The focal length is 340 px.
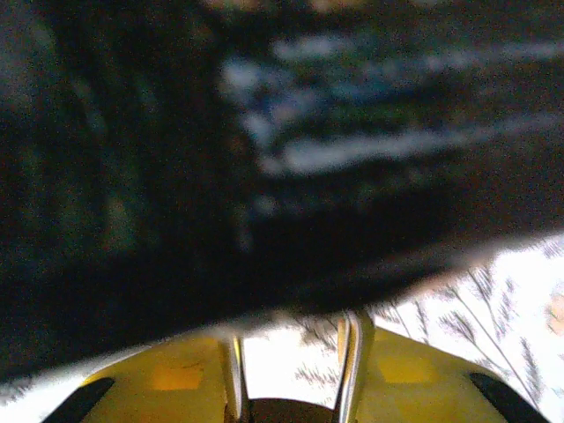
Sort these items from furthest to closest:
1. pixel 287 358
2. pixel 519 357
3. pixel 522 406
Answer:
1. pixel 519 357
2. pixel 287 358
3. pixel 522 406

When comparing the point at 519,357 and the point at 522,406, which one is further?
the point at 519,357

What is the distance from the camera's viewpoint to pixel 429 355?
0.07m

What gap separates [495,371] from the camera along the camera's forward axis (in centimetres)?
12.2

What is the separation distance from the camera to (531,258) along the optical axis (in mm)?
126

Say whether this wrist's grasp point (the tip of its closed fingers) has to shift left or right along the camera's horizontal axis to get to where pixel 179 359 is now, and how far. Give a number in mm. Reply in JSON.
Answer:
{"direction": "left", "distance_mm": 24}

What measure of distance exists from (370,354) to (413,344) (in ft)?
0.04

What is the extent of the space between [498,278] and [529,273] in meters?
0.01

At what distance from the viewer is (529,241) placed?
125mm

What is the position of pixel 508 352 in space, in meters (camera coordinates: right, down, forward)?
(0.081, 0.051, 0.123)

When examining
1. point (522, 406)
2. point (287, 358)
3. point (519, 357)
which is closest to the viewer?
point (522, 406)

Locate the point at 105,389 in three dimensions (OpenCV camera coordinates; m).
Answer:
(-0.032, 0.032, 0.061)

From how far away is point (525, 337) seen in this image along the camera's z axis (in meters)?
0.12

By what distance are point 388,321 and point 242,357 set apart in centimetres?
4.9

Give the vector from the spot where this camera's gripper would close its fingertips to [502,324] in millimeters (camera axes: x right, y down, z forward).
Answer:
(77, 6, 29)

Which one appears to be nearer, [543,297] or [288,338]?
[288,338]

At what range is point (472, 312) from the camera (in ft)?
0.39

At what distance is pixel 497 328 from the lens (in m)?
0.12

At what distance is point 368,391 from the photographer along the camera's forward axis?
2.40 inches

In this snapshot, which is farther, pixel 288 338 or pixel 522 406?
pixel 288 338

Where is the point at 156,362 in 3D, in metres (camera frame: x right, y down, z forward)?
(-0.027, 0.032, 0.072)

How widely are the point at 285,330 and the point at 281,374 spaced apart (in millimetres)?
13

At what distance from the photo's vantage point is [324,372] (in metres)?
0.11

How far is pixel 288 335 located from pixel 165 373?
4.1 centimetres

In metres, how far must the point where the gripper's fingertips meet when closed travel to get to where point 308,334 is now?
0.01

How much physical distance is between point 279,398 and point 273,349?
0.01 meters

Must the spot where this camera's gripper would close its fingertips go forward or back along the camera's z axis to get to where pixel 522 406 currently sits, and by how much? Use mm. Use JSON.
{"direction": "back", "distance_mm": 40}
